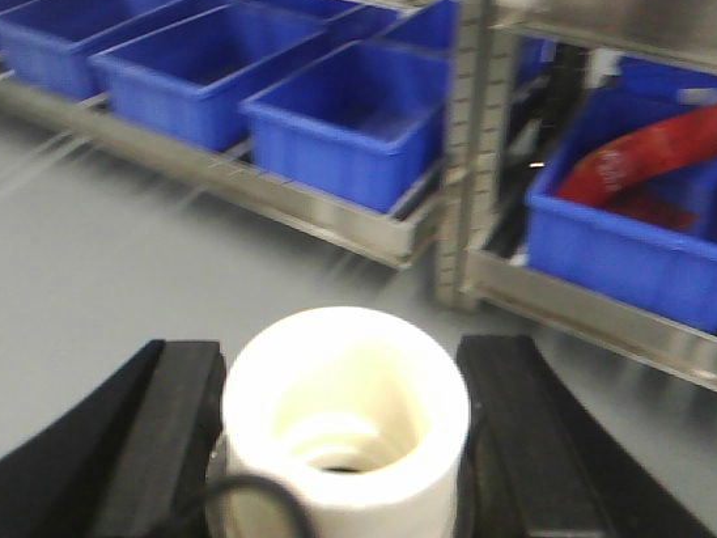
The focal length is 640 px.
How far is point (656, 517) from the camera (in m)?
0.08
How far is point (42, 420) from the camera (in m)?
1.24
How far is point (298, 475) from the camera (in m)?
0.10
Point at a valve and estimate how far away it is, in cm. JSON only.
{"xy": [317, 386], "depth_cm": 12.8}
